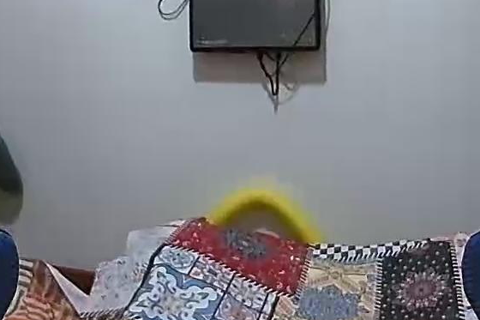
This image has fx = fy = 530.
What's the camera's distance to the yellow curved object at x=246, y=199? 165 centimetres
